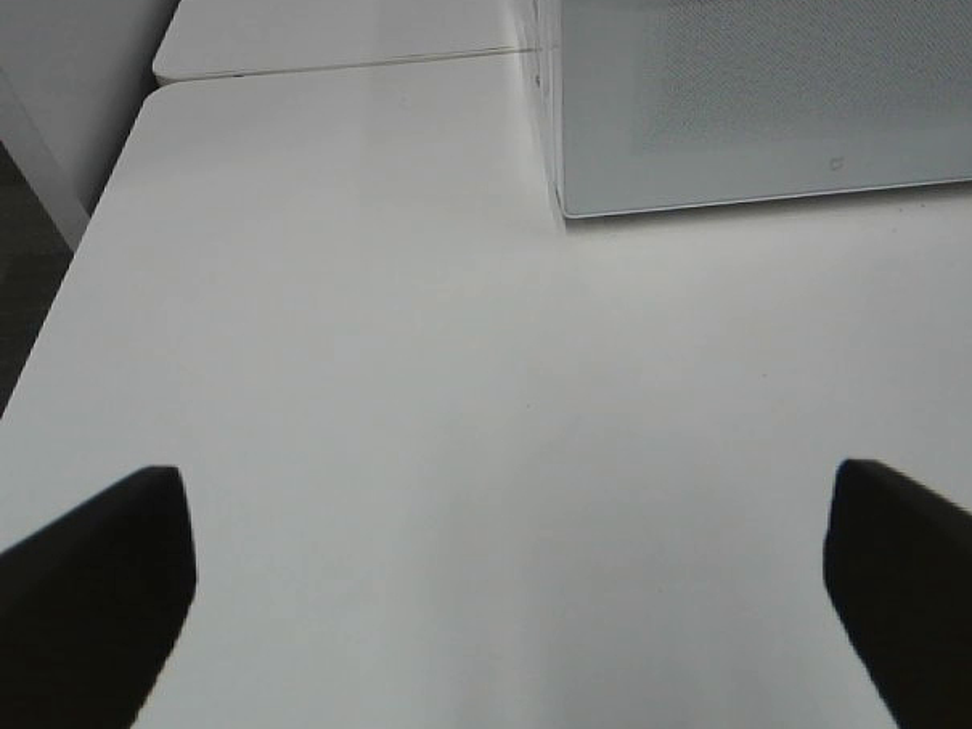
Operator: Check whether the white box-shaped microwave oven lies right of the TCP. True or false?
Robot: True
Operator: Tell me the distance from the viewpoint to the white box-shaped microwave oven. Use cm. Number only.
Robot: 44.1
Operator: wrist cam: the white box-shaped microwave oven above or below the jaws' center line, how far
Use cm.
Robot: 3.5 up
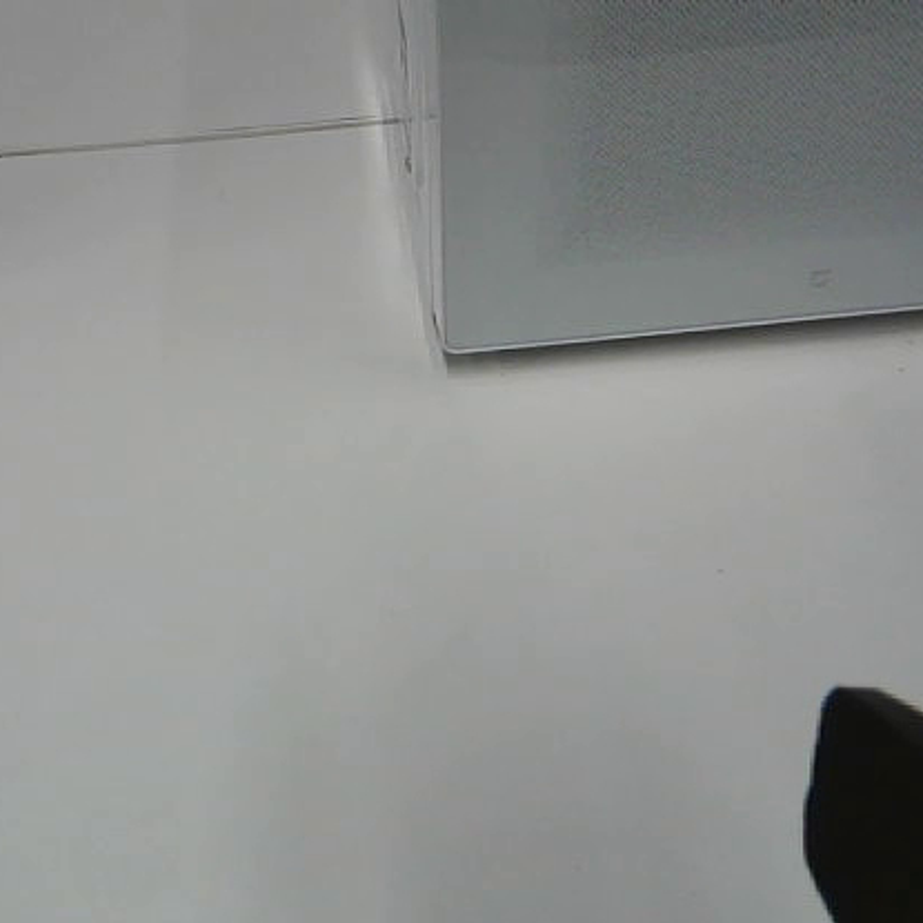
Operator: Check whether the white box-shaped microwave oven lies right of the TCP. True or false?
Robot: True
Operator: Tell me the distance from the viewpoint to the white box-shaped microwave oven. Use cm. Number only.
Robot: 44.1
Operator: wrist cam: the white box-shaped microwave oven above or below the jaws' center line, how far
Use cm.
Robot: 3.5 up
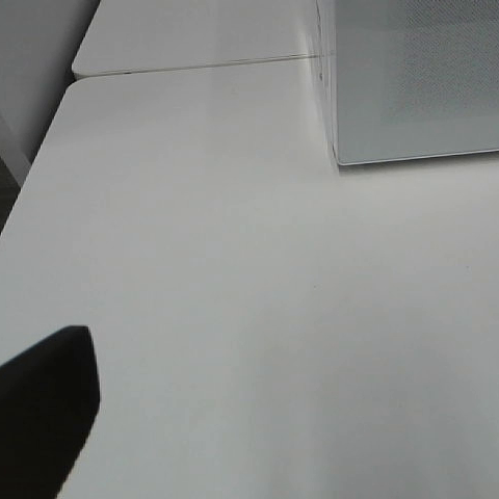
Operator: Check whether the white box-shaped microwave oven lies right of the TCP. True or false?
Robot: True
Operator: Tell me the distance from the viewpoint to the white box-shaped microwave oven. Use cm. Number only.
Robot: 44.0
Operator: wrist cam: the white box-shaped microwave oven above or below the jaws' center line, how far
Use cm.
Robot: 3.5 up
